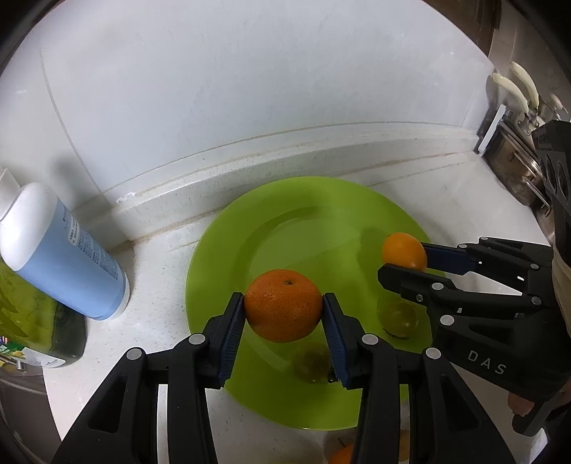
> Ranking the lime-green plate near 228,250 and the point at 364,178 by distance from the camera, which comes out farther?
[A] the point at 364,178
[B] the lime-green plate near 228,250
A
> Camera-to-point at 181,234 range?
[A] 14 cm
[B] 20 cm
B
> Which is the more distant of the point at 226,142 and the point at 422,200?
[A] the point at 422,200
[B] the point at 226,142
A
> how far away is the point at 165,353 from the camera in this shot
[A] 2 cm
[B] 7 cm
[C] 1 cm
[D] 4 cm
B
